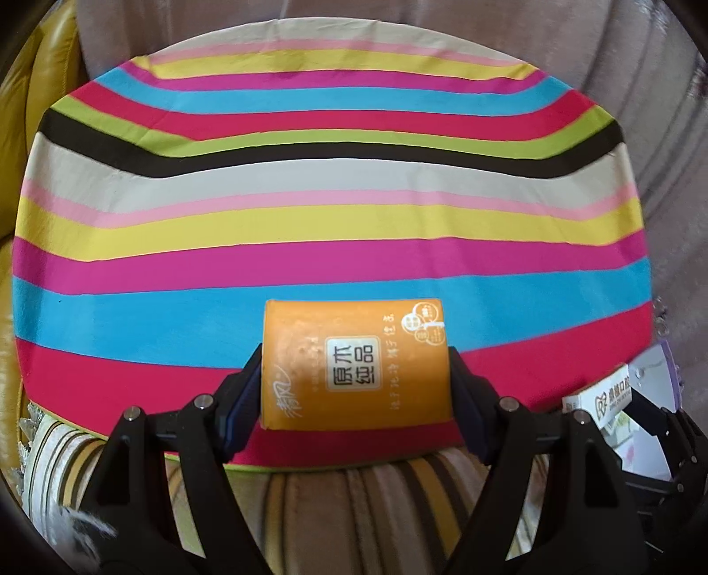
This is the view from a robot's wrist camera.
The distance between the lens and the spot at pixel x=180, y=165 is 10.8 in.
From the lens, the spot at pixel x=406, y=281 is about 8.2 in away.
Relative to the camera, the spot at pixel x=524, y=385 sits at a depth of 6.6 in.
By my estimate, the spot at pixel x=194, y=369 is 6.1 in from the camera.
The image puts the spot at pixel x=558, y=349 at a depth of 7.3 in.
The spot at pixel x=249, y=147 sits 11.8 in from the camera.
